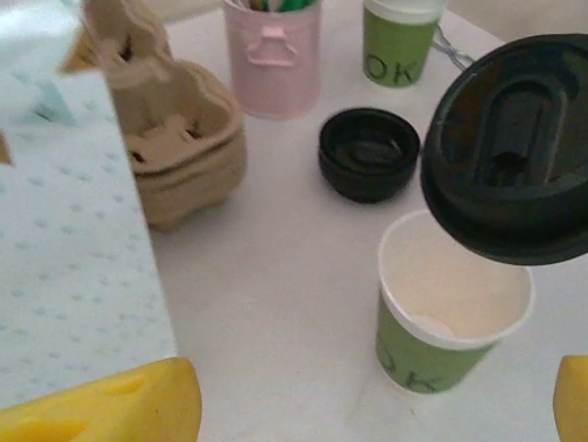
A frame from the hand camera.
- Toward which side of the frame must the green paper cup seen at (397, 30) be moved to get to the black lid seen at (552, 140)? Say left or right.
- right
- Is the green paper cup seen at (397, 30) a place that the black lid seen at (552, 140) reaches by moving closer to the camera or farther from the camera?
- farther
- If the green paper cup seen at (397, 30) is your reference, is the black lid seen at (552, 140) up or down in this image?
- down
